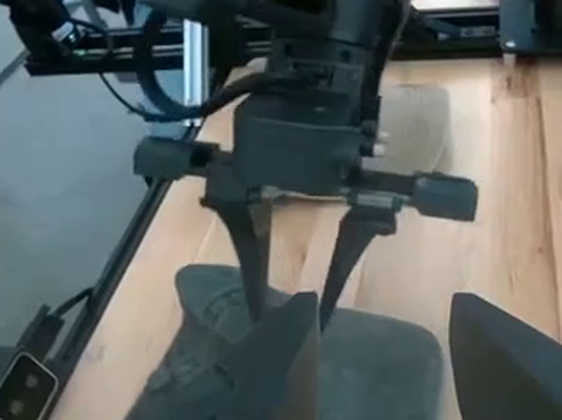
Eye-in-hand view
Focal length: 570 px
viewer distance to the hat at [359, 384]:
0.324 meters
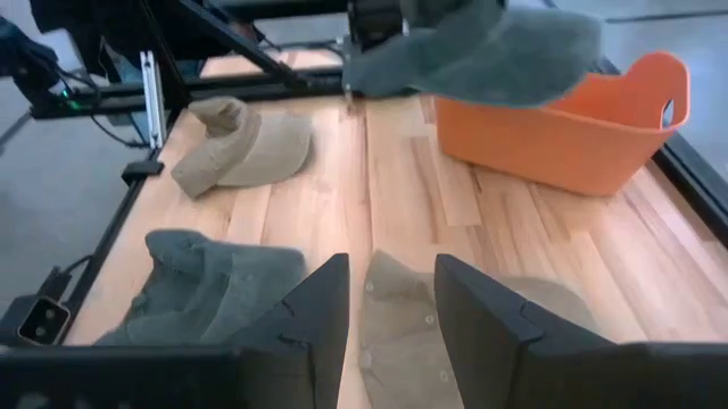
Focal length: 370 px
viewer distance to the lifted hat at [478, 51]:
0.299 meters
